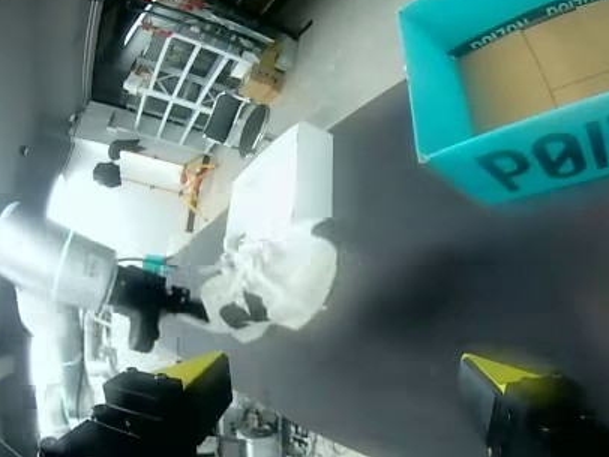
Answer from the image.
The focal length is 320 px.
Input: So how far away from us is pixel (348, 75) in this picture?
Output: 223 cm
Input: Checking: how far is the shoe near (276, 277) from my camera right now?
Output: 35 cm
Input: Compute the depth of the teal box near (599, 137) in camera coordinates.
Output: 18 cm
Input: Now find how far pixel (348, 75) is from the teal box near (599, 137).
Output: 232 cm
